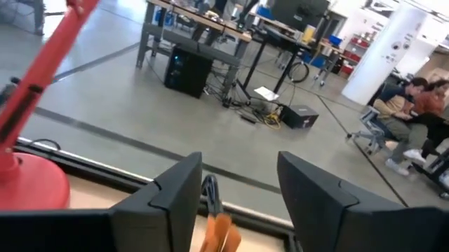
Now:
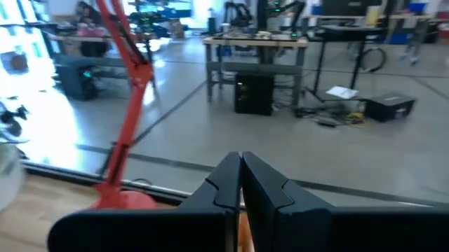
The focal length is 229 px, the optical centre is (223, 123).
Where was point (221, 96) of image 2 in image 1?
[151, 65]
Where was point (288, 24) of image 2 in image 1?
[234, 14]
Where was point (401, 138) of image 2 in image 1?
[302, 144]
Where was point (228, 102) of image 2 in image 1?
[158, 73]
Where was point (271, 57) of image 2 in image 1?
[212, 41]
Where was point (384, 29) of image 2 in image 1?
[313, 49]
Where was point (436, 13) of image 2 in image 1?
[344, 50]
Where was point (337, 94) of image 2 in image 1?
[262, 94]
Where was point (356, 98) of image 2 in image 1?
[276, 102]
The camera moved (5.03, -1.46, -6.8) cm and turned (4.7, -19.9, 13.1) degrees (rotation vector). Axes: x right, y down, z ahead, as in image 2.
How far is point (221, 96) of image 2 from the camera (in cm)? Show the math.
Match in image 1: (151, 65)
Lens distortion: small
With the camera's turn undone = (151, 65) rotated by (-4.7, 19.9, -13.1) degrees = (224, 95)
Shift in x = 224 - 221 = 3 px, too small to triangulate
Estimated depth ≈ 332.3 cm
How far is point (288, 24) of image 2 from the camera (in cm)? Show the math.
Match in image 1: (234, 14)
Lens distortion: small
With the camera's turn undone = (234, 14) rotated by (-4.7, 19.9, -13.1) degrees = (291, 22)
Shift in x = 291 - 288 = 3 px, too small to triangulate
Estimated depth ≈ 300.8 cm
